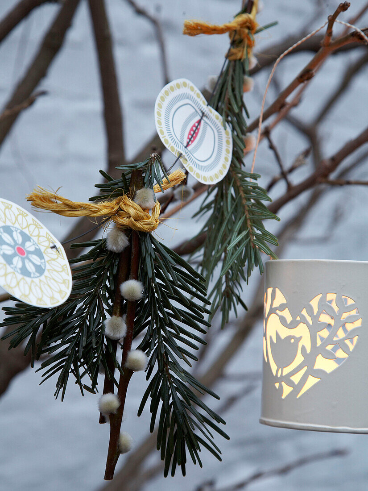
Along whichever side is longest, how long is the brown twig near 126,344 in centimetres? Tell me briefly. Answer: close to 15.5 cm
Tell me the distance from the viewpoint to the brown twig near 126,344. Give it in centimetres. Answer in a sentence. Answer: That's 37.3 cm.
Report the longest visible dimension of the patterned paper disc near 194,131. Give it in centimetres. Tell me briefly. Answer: Roughly 6.2 cm.
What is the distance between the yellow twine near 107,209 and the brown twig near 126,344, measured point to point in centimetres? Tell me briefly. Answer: Roughly 6.9 cm.
